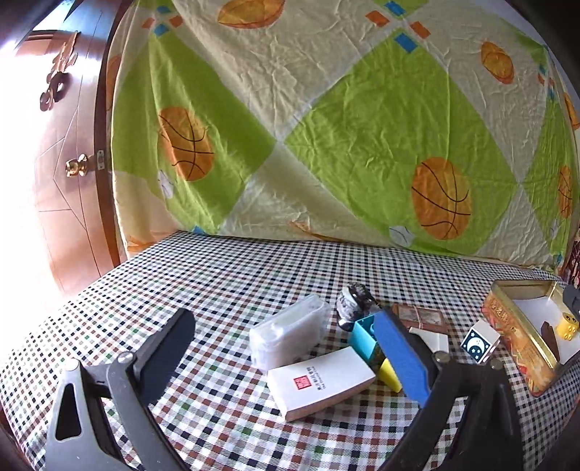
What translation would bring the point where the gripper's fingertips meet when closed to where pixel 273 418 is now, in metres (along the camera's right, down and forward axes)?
(-0.007, 0.098, 0.005)

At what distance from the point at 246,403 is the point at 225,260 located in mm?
263

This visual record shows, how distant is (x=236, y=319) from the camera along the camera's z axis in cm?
24.5

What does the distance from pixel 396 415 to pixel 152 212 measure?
23.82 inches

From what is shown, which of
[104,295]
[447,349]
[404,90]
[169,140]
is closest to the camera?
[447,349]

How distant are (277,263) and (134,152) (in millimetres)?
434

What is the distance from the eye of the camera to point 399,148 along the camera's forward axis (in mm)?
319

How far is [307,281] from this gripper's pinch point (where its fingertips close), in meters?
0.198

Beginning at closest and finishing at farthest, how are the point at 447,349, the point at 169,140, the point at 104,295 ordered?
the point at 447,349
the point at 104,295
the point at 169,140

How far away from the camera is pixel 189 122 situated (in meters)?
0.362

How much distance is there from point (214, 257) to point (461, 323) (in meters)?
0.414

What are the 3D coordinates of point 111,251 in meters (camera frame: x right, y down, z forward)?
(-0.504, 0.012, 0.507)

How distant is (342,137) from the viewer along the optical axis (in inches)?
13.13

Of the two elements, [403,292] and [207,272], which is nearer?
[403,292]

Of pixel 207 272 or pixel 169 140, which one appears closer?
pixel 207 272

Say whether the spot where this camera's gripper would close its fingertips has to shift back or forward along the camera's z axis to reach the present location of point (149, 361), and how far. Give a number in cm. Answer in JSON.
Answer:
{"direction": "back", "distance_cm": 6.6}

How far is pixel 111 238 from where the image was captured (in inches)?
19.67

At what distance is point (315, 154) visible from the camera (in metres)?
0.365

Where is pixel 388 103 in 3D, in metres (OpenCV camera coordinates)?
(0.180, -0.247, 0.290)

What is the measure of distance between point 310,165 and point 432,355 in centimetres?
37.0

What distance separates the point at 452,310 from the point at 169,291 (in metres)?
0.412

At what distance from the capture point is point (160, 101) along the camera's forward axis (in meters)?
0.337

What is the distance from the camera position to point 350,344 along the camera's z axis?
0.646ft

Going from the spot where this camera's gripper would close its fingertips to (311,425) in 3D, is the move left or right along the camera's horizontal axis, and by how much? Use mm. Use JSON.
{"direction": "right", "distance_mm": 22}

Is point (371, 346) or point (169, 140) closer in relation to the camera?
point (371, 346)

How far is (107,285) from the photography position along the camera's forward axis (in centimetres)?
27.7

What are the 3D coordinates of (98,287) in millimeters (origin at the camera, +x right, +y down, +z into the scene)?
(-306, 65, 269)
